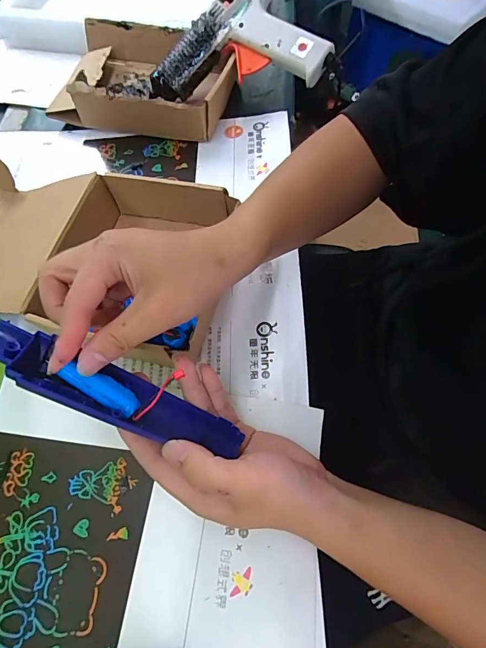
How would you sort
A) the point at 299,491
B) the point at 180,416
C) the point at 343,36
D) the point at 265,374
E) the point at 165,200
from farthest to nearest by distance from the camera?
the point at 343,36 → the point at 165,200 → the point at 265,374 → the point at 180,416 → the point at 299,491

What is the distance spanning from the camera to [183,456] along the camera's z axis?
236 millimetres

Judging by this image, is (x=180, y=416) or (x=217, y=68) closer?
(x=180, y=416)

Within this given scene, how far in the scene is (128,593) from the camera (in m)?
0.28

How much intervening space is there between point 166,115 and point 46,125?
0.597 ft

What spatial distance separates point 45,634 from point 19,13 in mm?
699

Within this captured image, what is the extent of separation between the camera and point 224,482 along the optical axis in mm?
229

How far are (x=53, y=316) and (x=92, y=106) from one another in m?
0.32

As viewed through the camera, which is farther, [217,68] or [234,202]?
[217,68]

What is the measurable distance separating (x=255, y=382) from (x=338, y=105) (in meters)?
0.86

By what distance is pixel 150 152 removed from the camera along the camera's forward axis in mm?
468

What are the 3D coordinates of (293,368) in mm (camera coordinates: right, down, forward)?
(43, 38, 341)

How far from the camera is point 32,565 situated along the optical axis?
291mm

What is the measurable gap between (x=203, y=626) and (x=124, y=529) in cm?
8.3

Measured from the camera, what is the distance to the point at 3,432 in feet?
1.11

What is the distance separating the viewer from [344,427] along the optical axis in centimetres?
44.4

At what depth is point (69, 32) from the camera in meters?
0.54

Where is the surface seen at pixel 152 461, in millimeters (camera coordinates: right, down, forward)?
(-58, 87, 256)

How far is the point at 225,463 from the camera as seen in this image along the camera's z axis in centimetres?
23.6

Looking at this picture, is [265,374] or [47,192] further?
[47,192]

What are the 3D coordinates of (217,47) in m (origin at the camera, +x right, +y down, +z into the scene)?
(-0.029, -0.316, 0.449)

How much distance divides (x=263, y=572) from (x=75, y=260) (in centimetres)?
24.3

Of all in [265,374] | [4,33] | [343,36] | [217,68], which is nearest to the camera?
[265,374]
